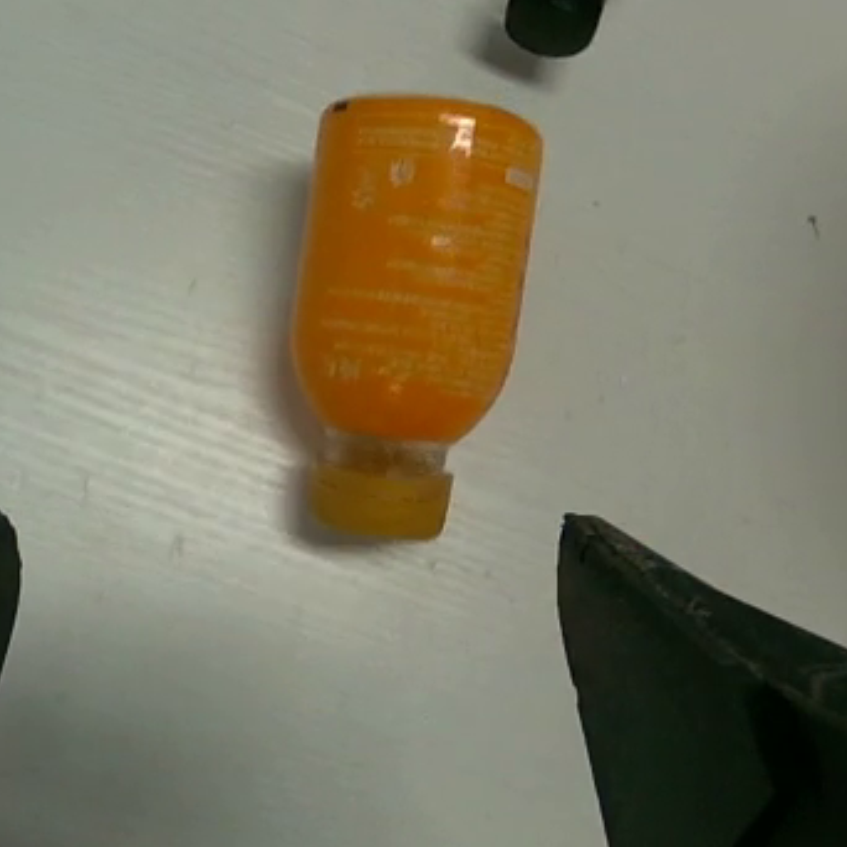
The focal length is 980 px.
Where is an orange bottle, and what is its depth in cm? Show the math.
Position in the image: (422, 204)
Edges: (376, 534), (437, 100)
Size in pixels = sqrt((437 - 376)^2 + (534 - 100)^2) = 438 px
Physical size ≈ 11.6 cm
Distance from the camera = focal length * physical size / size in pixels = 980 * 11.6 / 438 = 26.0 cm
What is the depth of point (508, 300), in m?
0.26
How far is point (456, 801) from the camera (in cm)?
29.5
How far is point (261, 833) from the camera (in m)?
0.28
